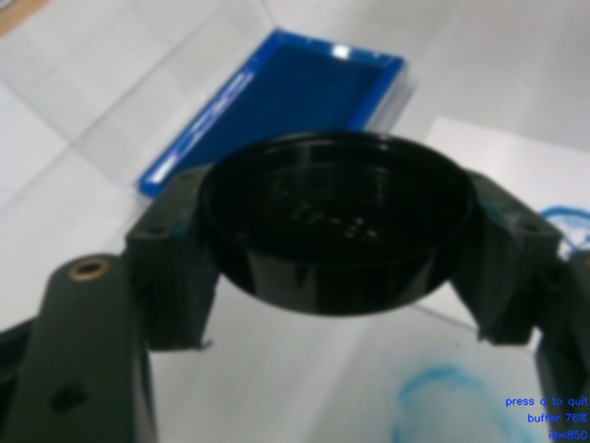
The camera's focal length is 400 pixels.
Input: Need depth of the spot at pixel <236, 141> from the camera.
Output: Around 203 millimetres
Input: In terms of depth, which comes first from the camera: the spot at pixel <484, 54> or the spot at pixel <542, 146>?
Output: The spot at pixel <542, 146>
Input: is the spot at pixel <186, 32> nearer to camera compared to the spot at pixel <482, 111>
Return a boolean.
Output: False
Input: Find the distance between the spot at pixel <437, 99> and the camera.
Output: Around 219 millimetres
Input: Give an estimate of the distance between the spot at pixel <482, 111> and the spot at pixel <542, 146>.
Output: Around 36 millimetres
